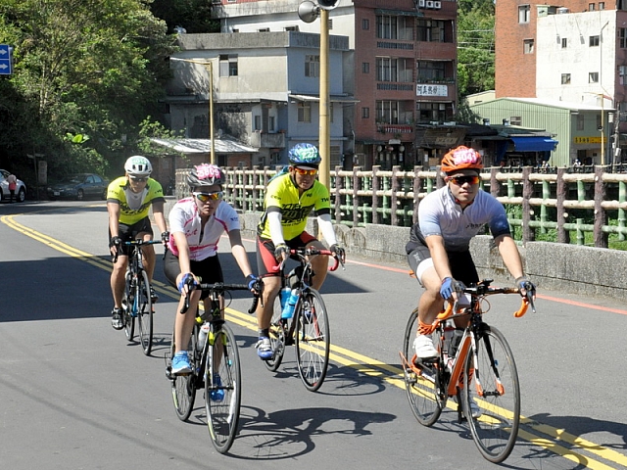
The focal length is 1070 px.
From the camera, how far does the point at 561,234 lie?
15.2m

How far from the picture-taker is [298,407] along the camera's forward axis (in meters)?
7.64

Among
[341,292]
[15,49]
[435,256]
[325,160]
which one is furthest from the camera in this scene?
[15,49]

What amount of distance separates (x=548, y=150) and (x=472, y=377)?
2795 inches

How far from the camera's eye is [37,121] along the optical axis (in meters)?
59.4

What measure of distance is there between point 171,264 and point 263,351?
117 centimetres

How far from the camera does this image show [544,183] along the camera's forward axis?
15.8 metres

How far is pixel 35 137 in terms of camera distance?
58233 mm

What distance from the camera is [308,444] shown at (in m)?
6.63

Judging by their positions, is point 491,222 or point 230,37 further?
point 230,37

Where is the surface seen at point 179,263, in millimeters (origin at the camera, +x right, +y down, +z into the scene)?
(-909, 196, 7266)

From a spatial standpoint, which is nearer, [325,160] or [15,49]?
[325,160]

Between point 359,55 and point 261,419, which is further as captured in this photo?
point 359,55

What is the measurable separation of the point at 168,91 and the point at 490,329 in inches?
2625

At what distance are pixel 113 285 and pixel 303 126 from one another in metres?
59.1

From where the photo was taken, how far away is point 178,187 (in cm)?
3866

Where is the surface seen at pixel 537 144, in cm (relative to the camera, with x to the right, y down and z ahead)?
(1558, -631, 7436)

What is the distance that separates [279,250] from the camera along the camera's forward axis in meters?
8.14

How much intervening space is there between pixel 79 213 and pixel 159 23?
113ft

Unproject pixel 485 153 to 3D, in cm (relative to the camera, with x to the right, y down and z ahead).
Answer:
(1234, -587, 7668)

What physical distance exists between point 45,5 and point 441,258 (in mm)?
55840

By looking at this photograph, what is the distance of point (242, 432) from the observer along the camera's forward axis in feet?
22.8

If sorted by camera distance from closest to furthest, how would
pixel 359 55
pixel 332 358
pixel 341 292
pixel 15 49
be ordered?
pixel 332 358, pixel 341 292, pixel 15 49, pixel 359 55
